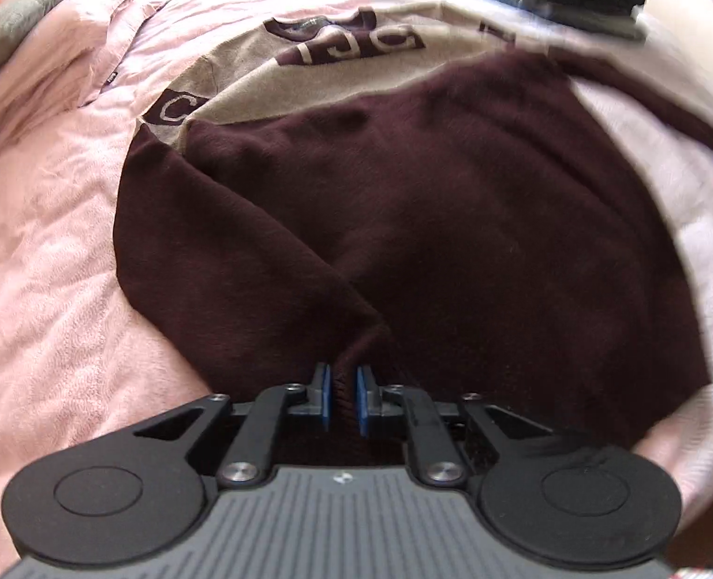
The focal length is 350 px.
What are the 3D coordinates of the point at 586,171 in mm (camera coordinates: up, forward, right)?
(80, 192, 157)

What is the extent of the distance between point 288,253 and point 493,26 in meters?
0.429

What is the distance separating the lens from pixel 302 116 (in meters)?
0.246

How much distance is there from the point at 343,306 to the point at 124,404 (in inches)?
5.75

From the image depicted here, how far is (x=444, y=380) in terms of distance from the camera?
156mm

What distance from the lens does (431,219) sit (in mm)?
182

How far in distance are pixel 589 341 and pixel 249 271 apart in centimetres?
18.3

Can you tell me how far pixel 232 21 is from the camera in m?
0.415

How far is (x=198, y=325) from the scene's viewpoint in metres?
0.176

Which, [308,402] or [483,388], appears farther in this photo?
[483,388]

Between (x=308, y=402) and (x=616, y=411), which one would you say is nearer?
(x=308, y=402)

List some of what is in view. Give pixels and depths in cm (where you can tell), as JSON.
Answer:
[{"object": "maroon sweater", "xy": [470, 215], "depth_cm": 18.2}, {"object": "pillow", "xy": [72, 60]}]

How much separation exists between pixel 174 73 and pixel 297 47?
0.569 feet

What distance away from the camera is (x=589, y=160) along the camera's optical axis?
196 mm

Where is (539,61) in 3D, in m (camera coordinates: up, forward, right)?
(0.209, 0.240, 0.171)

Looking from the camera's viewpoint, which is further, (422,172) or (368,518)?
(422,172)

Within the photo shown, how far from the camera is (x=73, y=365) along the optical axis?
18.1 cm

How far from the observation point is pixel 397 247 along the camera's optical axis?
178mm
